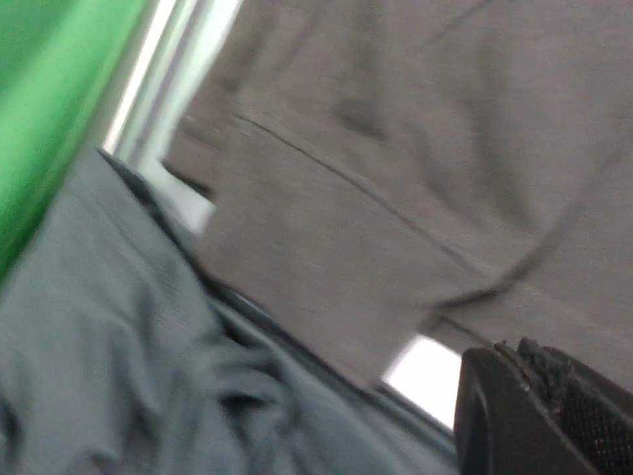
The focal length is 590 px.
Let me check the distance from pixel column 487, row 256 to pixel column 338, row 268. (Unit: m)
0.045 meters
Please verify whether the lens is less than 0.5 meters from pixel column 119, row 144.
yes
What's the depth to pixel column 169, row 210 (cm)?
20.5 centimeters
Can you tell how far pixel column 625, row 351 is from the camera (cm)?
17.3 centimeters
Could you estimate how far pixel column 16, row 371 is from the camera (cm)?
17.0 centimeters
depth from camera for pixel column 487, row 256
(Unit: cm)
18.1 centimeters
